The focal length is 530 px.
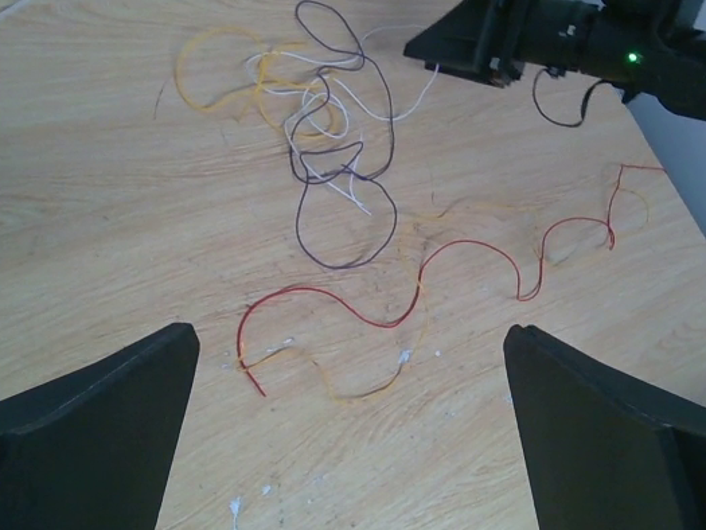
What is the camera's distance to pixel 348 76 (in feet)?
1.804

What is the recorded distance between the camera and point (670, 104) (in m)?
0.408

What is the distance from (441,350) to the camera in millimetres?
477

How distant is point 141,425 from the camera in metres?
0.111

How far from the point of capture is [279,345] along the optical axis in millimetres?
414

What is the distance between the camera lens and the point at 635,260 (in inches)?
25.30

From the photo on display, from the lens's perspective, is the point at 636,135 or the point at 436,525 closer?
the point at 436,525

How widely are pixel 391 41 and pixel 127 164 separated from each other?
336 mm

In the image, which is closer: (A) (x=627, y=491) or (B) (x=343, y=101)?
(A) (x=627, y=491)

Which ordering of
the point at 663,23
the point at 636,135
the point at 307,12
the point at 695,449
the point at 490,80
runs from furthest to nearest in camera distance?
1. the point at 636,135
2. the point at 307,12
3. the point at 490,80
4. the point at 663,23
5. the point at 695,449

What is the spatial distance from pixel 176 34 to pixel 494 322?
400 millimetres

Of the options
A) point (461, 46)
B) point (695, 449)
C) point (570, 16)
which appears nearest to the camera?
point (695, 449)

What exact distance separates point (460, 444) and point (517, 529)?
86 mm

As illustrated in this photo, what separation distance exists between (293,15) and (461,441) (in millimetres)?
449

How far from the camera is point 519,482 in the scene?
46.2 centimetres

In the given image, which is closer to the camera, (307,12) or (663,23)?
(663,23)

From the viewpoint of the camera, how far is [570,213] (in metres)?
0.622

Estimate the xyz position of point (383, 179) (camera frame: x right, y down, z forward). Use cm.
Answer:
(3.0, -8.3, 52.0)

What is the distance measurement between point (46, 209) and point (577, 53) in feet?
1.445

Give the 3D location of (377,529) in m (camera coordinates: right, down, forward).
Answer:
(0.018, 0.201, 0.393)

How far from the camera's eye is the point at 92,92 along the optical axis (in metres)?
0.423

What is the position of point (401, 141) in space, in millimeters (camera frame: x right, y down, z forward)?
(50, -127, 548)

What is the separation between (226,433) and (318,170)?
0.246 metres
